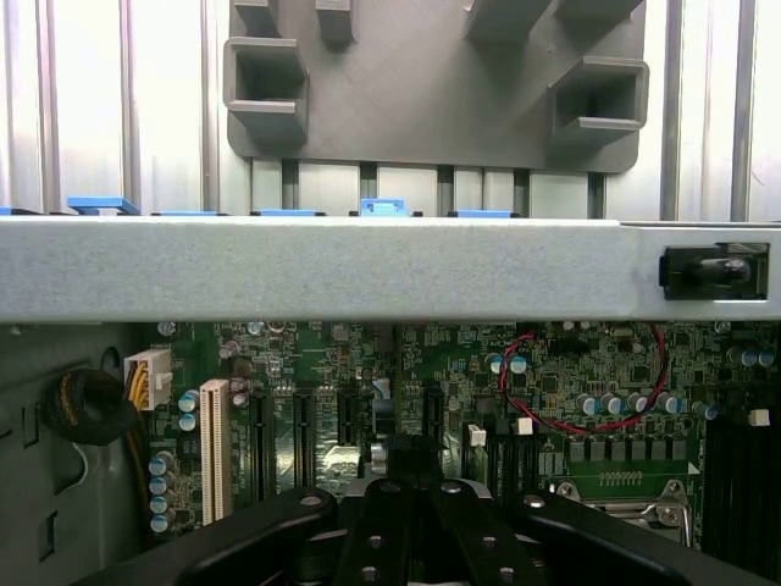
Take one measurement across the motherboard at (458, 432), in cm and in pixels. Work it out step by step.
Physical size ≈ 27.4 cm
Edges: (151, 430), (707, 434)
Size in pixels = √((707 − 151)² + (434 − 430)²) = 556 px
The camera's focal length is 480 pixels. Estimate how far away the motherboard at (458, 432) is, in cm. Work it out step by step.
Distance from the camera = focal length × physical size ÷ size in pixels = 480 × 27.4 ÷ 556 = 23.7 cm
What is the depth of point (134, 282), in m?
0.076
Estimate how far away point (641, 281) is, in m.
0.081
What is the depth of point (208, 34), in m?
0.239
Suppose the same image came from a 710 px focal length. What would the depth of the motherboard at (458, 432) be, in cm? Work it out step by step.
Distance from the camera = focal length × physical size ÷ size in pixels = 710 × 27.4 ÷ 556 = 35.0 cm
